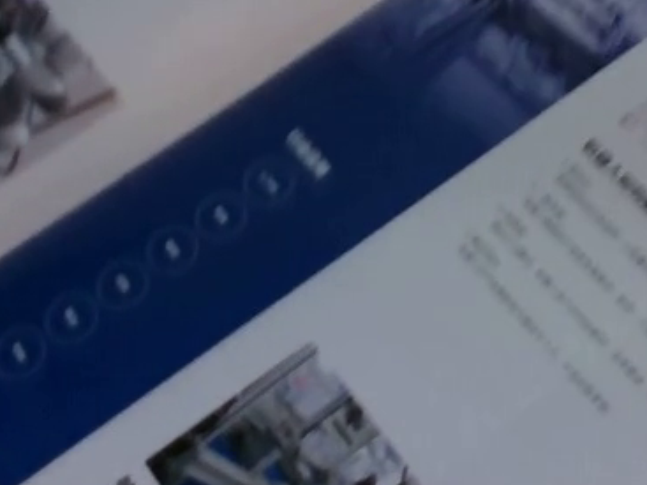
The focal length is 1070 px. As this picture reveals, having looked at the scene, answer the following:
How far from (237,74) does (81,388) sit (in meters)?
0.108

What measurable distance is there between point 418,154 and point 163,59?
9.3 cm

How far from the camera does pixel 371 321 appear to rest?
290mm

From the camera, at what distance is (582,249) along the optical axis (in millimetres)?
284

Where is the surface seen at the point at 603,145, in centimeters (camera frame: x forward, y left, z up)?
(29.6, -7.9, 2.7)

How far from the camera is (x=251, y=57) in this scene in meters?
0.341

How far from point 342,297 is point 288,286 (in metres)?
0.016

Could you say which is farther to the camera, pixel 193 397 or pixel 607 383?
pixel 193 397

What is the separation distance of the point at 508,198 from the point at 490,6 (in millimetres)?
68

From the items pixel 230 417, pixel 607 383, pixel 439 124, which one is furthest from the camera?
pixel 439 124

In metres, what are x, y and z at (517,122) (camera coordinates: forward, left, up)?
(0.306, -0.056, 0.035)

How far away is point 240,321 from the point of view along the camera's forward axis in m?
0.299

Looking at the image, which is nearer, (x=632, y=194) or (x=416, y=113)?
(x=632, y=194)

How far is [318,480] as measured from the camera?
274 millimetres

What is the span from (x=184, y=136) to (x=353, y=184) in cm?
5.8

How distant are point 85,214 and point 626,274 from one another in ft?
0.525

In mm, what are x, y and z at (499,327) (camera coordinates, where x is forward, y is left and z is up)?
(280, -47, -22)

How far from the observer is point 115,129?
0.340m

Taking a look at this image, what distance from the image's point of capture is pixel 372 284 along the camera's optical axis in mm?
294

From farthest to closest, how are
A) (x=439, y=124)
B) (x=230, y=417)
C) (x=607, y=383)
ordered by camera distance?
1. (x=439, y=124)
2. (x=230, y=417)
3. (x=607, y=383)

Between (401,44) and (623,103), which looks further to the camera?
(401,44)

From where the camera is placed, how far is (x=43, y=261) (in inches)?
12.76

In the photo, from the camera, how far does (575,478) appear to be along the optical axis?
0.258 metres
